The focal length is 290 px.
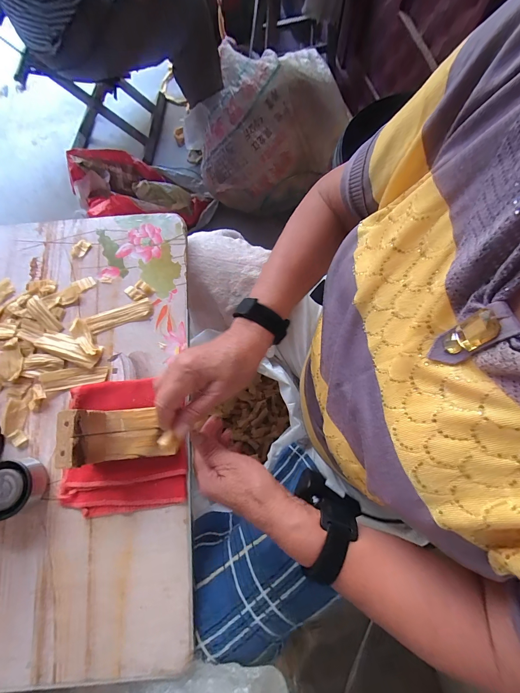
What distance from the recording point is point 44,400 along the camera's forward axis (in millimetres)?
396

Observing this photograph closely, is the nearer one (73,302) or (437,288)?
(437,288)

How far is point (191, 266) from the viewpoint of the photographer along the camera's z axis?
0.49m

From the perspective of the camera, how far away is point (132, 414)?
1.229ft

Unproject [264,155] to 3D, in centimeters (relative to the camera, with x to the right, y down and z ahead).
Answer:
(1.3, -55.9, 85.0)

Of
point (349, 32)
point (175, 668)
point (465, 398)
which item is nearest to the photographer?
point (465, 398)

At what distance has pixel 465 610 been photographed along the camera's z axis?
22.8 centimetres

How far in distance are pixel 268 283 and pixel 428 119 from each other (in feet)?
0.60

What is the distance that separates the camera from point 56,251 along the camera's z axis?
1.500 ft

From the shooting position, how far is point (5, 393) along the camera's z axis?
1.334 ft

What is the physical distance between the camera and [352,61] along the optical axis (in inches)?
42.88

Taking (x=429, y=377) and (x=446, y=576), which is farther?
(x=446, y=576)

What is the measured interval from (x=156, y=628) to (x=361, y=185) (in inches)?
21.08

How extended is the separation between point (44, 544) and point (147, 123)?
1535 millimetres

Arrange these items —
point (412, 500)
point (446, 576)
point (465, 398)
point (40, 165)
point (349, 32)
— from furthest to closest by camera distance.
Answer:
1. point (40, 165)
2. point (349, 32)
3. point (446, 576)
4. point (412, 500)
5. point (465, 398)

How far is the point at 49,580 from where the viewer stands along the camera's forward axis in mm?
353

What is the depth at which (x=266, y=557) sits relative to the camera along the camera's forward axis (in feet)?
1.24

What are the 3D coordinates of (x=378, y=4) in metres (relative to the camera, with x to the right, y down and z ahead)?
(0.378, -1.095, 0.933)

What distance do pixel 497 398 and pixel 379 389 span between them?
7.8 centimetres

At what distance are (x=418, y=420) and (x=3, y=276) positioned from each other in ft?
1.93

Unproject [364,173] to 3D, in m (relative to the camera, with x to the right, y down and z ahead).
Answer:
(0.099, -0.165, 0.278)

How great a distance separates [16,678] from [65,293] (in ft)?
1.53
